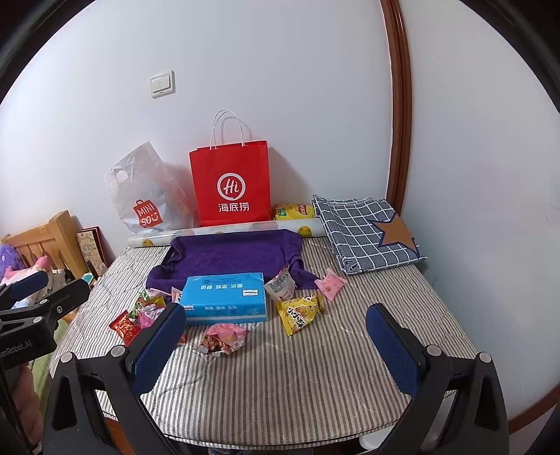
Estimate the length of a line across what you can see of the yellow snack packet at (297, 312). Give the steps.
Physical size ≈ 7.5 cm
Endpoints: (281, 319), (321, 304)
Size in the image = √((321 - 281)² + (319 - 304)²) = 43 px
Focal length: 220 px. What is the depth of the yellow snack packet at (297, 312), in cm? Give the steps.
Depth = focal length · physical size / size in the image = 220 · 7.5 / 43 = 38.4 cm
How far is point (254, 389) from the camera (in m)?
0.264
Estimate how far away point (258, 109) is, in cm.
57.7
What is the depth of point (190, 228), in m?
0.667
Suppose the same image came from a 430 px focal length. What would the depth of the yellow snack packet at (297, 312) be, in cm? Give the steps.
Depth = focal length · physical size / size in the image = 430 · 7.5 / 43 = 75.0 cm
